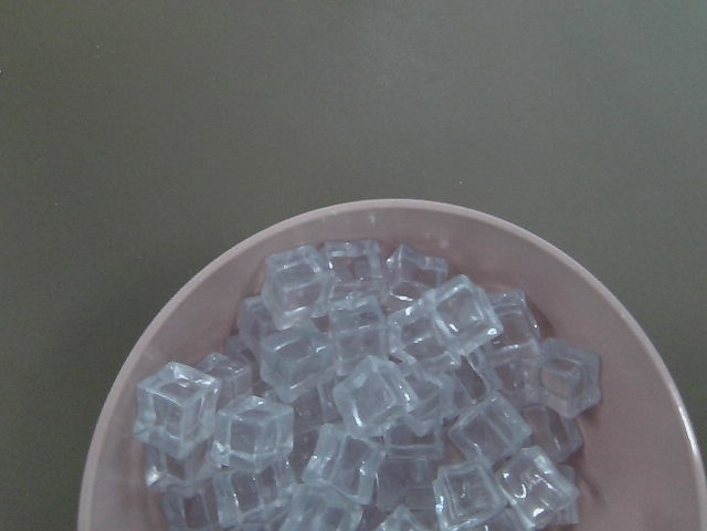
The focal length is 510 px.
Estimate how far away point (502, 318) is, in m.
0.219
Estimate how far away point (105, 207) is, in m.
0.280
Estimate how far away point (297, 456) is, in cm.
21.5
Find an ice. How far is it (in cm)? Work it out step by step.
Position in the image: (178, 397)
Edge pixels: (169, 455), (180, 364)
Span in the image = √((180 - 169)² + (455 - 364)²) = 92 px
Real span ≈ 3.4 cm
Depth = focal length · real span / span in the image = 510 · 3.4 / 92 = 18.8 cm
